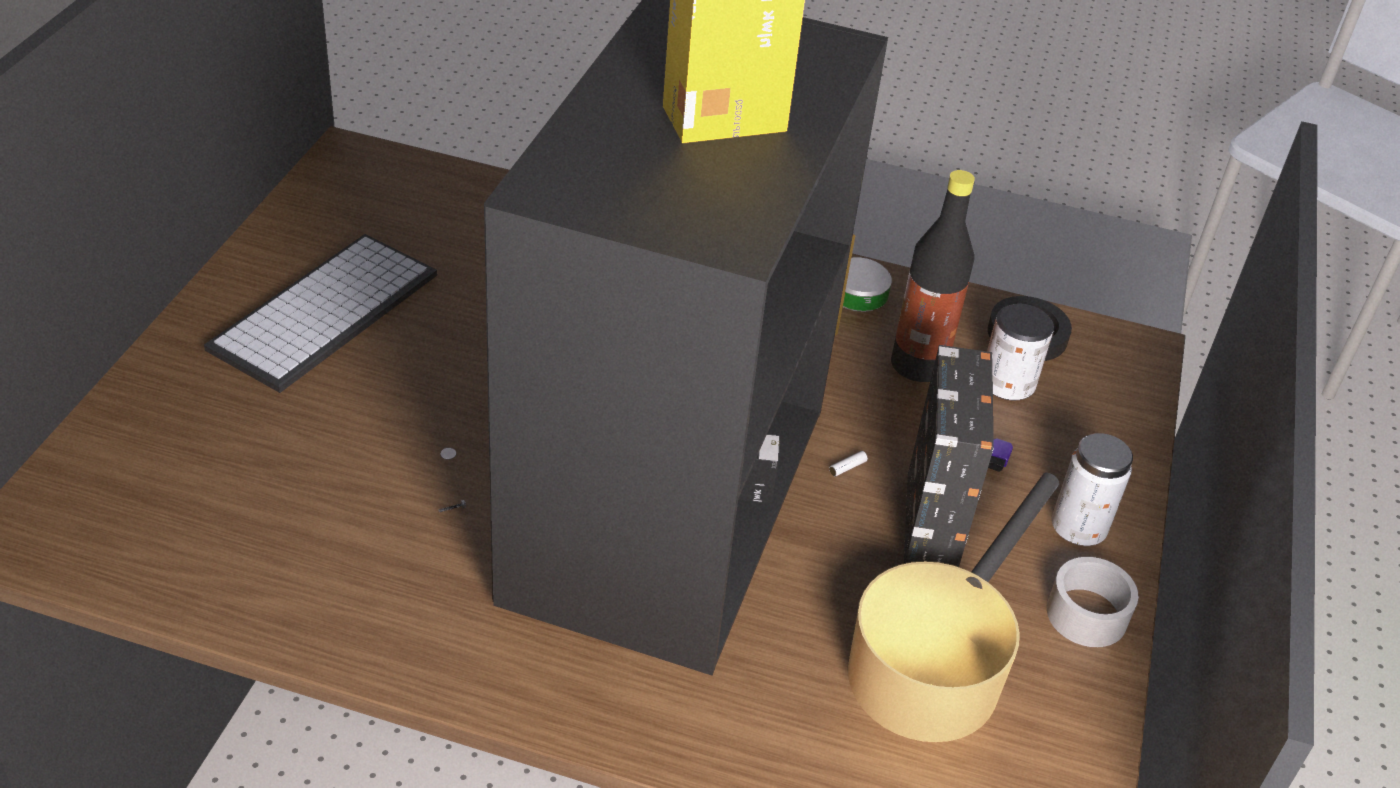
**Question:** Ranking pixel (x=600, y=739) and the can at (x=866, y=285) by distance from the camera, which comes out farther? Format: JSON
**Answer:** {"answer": "can at (x=866, y=285)"}

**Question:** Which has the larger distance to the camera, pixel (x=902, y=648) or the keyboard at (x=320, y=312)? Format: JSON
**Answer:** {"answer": "keyboard at (x=320, y=312)"}

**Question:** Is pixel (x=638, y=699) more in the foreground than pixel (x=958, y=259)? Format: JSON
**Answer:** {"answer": true}

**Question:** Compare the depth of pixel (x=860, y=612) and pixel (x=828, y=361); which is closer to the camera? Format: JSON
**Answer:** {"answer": "pixel (x=860, y=612)"}

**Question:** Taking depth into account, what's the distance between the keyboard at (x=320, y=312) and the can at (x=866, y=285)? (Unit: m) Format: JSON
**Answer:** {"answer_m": 0.74}

